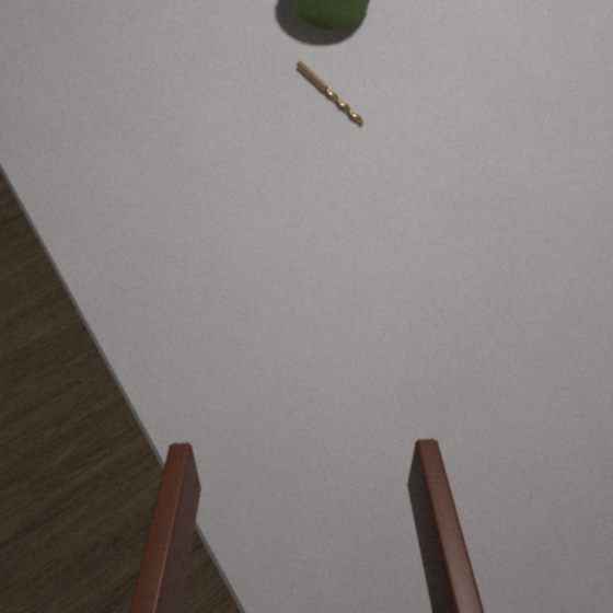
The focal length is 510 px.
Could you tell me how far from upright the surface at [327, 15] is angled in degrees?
6 degrees.
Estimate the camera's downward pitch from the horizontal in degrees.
70 degrees.
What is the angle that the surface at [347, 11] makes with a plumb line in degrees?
5 degrees.
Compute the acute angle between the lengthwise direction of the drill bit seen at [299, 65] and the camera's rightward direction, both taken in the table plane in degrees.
49 degrees.
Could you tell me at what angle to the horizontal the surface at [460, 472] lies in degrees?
0 degrees.
